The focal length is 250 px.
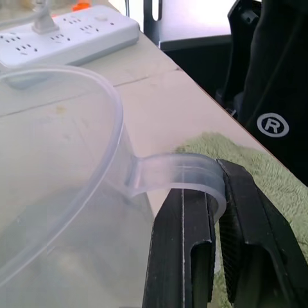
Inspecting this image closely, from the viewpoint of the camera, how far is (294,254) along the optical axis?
0.189 ft

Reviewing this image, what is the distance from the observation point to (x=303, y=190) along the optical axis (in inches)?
6.15

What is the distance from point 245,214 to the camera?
64mm

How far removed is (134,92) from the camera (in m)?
0.281

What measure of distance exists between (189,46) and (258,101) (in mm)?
505

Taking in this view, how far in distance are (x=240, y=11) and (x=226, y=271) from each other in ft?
2.629

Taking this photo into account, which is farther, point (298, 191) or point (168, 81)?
point (168, 81)

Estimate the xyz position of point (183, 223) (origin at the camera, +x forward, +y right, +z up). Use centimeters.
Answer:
(6.4, 0.8, -1.8)

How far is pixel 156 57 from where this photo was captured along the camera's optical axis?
342mm

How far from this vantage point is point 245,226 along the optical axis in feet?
0.203

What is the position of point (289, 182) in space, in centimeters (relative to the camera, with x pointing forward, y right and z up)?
(16.4, 9.1, -1.9)

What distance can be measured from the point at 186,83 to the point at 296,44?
15.1cm

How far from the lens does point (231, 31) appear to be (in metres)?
0.721

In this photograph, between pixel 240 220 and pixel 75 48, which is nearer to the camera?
pixel 240 220

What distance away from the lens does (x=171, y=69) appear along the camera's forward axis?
326 millimetres

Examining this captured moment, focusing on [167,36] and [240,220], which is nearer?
[240,220]

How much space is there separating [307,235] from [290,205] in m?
0.024
